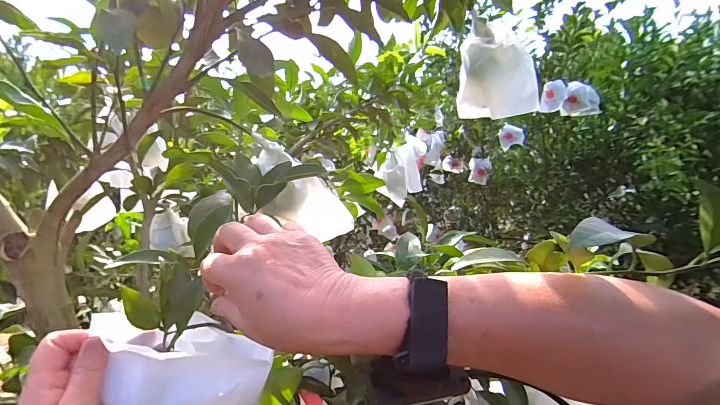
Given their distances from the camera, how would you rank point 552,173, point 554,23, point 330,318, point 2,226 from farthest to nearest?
point 552,173
point 554,23
point 2,226
point 330,318

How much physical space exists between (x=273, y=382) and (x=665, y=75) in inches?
94.53

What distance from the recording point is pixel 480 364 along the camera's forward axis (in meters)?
0.234

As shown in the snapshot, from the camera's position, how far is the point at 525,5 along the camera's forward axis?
226.2 cm

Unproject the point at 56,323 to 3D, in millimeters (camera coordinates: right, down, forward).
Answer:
(-277, 110, 337)

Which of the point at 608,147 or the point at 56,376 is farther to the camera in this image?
the point at 608,147

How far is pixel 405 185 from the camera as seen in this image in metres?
0.988

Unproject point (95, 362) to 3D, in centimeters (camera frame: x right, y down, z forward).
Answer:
(-20.6, 12.5, 28.8)

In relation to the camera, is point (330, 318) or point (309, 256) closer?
point (330, 318)

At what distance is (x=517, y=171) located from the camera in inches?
87.37

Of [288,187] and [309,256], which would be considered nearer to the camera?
[309,256]

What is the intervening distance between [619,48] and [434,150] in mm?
1065

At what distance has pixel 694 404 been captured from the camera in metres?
0.202

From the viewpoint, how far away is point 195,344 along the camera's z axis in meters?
0.349

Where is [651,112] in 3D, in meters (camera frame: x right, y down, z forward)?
(1.700, -0.523, 2.157)

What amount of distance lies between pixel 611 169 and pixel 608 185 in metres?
0.144

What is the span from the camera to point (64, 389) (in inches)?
10.71

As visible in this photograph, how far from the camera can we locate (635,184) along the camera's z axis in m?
2.369

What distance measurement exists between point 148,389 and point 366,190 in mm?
311

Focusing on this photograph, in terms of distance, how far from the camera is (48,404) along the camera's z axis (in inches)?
10.28

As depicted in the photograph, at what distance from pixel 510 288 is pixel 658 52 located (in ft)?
7.790

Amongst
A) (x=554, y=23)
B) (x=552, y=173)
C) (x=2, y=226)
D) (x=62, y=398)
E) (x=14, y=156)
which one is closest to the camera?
(x=62, y=398)

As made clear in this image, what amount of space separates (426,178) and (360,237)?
954mm
